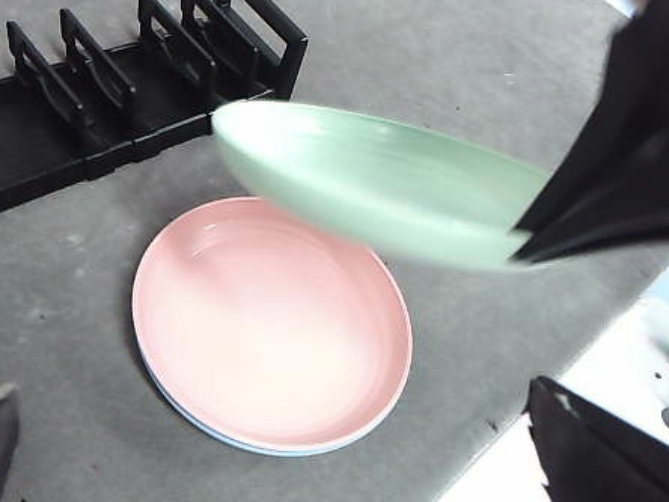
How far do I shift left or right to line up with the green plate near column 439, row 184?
9.0 cm right.
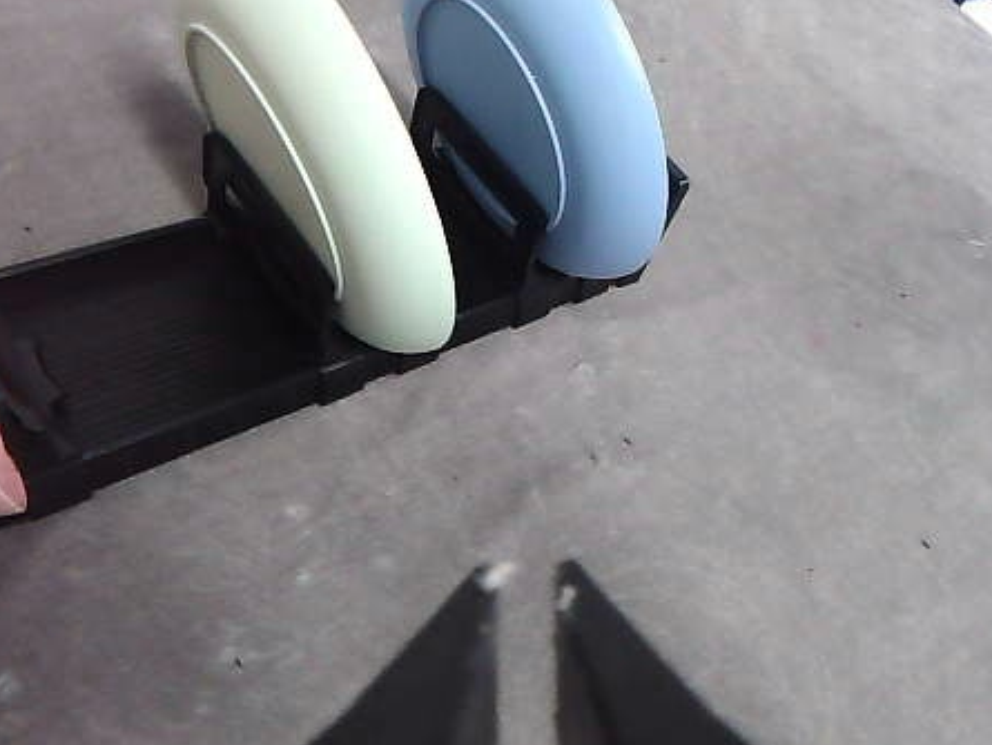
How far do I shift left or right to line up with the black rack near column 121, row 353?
18.3 cm left.
